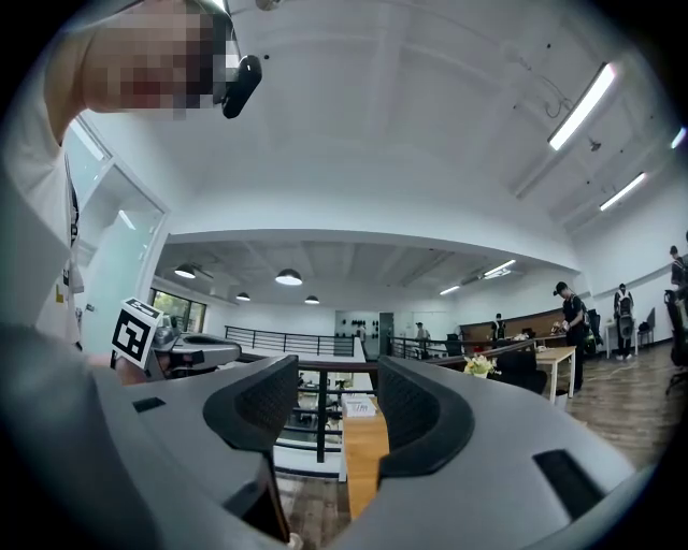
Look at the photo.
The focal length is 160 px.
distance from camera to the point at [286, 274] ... 3043mm
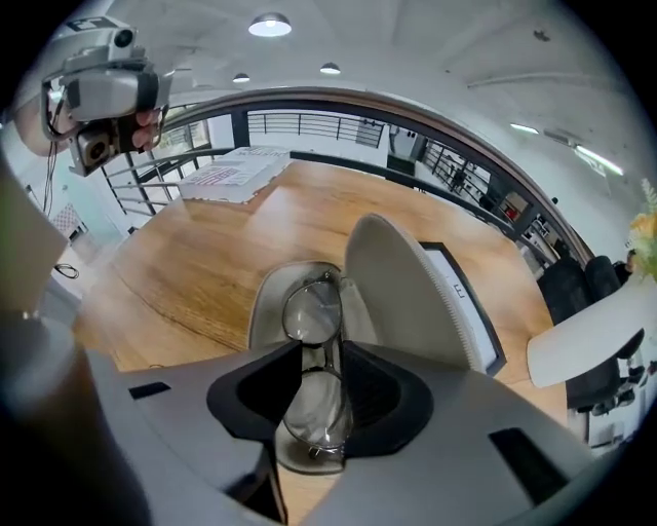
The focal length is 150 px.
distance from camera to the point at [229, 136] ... 3800mm
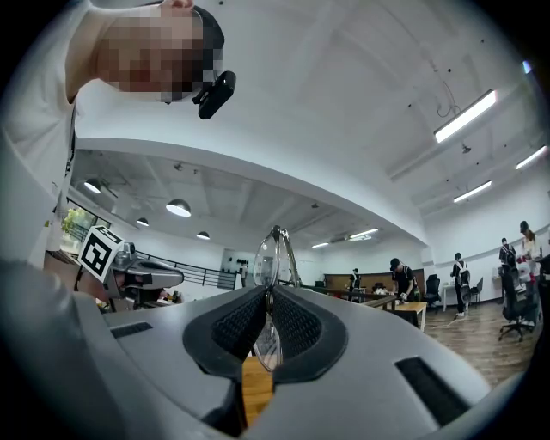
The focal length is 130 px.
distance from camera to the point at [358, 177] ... 1770mm
